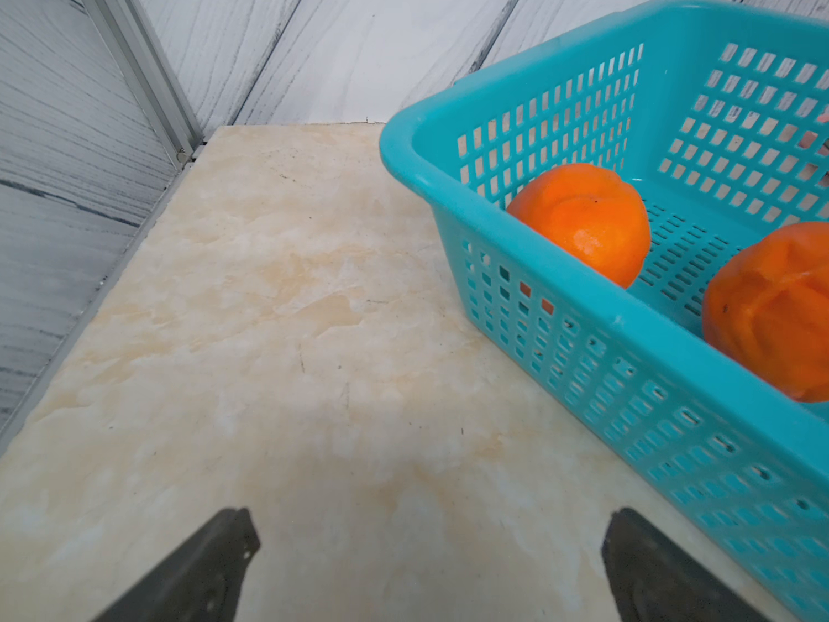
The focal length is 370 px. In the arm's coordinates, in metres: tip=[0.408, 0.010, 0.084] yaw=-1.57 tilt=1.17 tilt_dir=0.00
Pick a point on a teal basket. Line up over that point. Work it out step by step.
Teal basket: pixel (762, 120)
Spot straight below the gripper: (419, 566)
Offset right in the image ≈ 0.213 m
Offset up in the image ≈ 0.207 m
Image right, in the arm's axes = (cos(yaw), sin(yaw)) = (cos(-1.57), sin(-1.57)) = (0.001, -1.000)
Image up, in the arm's axes = (-sin(yaw), cos(yaw)) = (1.000, 0.001)
Move = offset right * image right + offset up * image up = 0.213 * (0.001, -1.000) + 0.207 * (1.000, 0.001) = (0.207, -0.213) m
Target = tip + move = (0.408, 0.010) + (0.207, -0.213) = (0.615, -0.203) m
Distance to move = sqrt(0.207^2 + (-0.213)^2) = 0.297 m
Lined up to begin with (within 0.02 m)? 0.297 >= 0.02, so no
